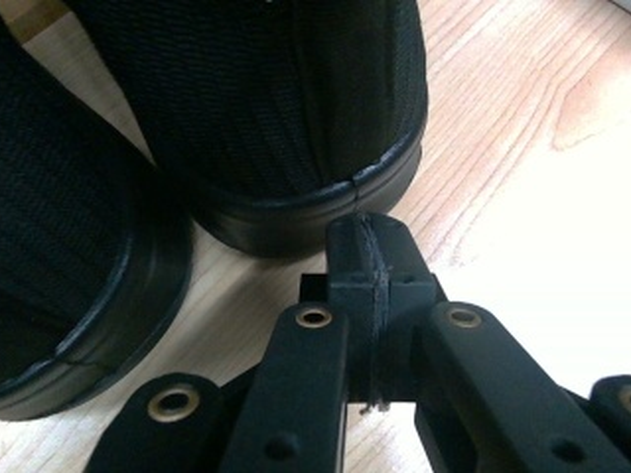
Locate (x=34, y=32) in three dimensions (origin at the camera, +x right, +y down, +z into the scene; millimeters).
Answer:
(-105, -76, 161)

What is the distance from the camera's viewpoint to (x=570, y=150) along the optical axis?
0.501 feet

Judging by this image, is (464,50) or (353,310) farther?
(464,50)

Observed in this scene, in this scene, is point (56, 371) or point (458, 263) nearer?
point (56, 371)

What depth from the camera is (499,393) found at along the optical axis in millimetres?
56

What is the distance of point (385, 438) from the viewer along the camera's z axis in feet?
0.419

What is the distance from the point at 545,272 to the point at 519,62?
8.2 centimetres

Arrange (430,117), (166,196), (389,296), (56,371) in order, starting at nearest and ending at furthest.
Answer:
(389,296), (56,371), (166,196), (430,117)

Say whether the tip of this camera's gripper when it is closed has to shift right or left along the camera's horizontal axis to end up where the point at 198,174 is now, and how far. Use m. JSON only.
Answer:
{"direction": "left", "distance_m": 0.042}

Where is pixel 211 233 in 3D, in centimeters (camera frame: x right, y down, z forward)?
(-3.2, -0.1, 13.5)

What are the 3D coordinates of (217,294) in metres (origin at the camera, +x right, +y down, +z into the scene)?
(-0.031, 0.019, 0.138)

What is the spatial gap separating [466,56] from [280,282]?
0.111 metres

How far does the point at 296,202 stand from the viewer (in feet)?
0.365

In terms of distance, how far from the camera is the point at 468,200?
0.147m

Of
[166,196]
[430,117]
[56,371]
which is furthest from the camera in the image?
[430,117]

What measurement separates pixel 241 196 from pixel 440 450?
0.075m

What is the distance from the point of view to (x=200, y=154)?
0.103 metres

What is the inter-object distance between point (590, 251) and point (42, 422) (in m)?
0.183

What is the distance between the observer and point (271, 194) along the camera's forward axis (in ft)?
0.371

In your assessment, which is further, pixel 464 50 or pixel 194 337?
pixel 464 50

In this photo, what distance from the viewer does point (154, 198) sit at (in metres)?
0.121

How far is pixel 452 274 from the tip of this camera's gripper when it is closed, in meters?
0.043

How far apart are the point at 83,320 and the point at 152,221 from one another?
0.030 meters

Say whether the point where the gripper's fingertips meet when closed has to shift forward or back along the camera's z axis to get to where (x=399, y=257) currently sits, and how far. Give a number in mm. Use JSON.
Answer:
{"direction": "back", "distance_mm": 25}

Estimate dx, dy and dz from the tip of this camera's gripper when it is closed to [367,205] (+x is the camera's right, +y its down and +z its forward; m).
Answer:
(0.003, -0.016, 0.004)

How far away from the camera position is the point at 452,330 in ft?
0.232

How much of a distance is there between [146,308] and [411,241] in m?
0.074
